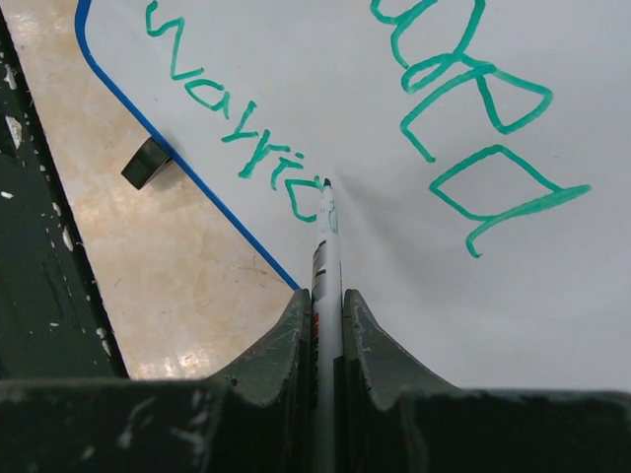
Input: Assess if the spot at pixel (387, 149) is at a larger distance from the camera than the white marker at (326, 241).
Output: yes
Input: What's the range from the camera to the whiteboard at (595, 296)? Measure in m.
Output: roughly 0.161m
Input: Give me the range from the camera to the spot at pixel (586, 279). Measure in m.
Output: roughly 0.159m
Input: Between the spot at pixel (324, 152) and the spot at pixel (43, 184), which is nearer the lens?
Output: the spot at pixel (324, 152)
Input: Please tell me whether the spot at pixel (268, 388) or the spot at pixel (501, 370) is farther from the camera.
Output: the spot at pixel (501, 370)
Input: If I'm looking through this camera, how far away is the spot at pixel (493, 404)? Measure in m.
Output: roughly 0.032m
